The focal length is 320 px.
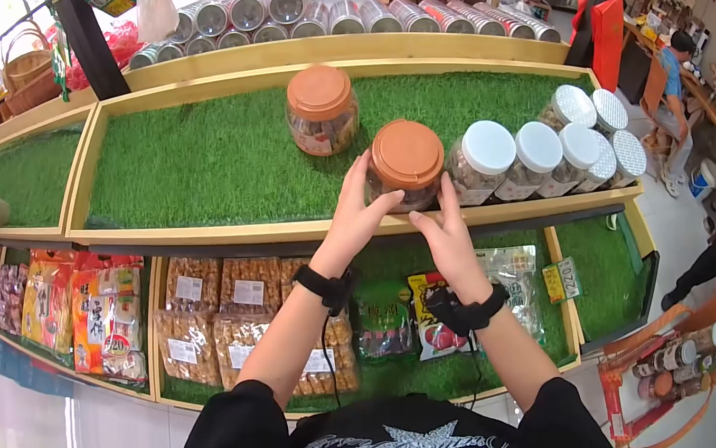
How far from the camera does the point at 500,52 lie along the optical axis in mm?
634

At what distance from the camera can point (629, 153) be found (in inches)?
17.25

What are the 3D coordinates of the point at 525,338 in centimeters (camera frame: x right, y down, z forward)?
(19.5, 14.2, 33.2)

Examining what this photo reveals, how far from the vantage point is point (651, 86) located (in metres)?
1.541

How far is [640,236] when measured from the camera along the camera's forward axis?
93.4 centimetres

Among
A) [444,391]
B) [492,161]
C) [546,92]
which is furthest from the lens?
[444,391]

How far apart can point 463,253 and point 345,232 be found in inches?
5.24

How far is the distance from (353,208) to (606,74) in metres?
0.684

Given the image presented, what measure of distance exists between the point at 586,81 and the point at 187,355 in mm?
1192

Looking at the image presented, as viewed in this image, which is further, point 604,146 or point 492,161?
point 604,146

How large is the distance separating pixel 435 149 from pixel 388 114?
0.625ft

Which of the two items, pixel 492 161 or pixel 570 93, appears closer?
pixel 492 161

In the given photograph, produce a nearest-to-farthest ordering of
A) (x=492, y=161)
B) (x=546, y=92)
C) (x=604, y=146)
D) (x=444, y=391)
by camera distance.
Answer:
1. (x=492, y=161)
2. (x=604, y=146)
3. (x=546, y=92)
4. (x=444, y=391)

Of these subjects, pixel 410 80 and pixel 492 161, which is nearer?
pixel 492 161

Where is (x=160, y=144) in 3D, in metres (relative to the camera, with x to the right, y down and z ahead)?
(-0.401, -0.148, 0.554)

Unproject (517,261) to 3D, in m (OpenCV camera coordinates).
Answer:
(0.454, 0.119, 0.846)

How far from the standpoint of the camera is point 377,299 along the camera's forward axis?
0.810m

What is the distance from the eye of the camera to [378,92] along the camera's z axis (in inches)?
22.78

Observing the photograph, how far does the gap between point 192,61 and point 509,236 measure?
0.967 meters

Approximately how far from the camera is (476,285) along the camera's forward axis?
34.0 cm

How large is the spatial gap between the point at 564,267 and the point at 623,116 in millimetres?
477

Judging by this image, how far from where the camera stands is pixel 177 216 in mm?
516

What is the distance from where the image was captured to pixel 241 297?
785 millimetres
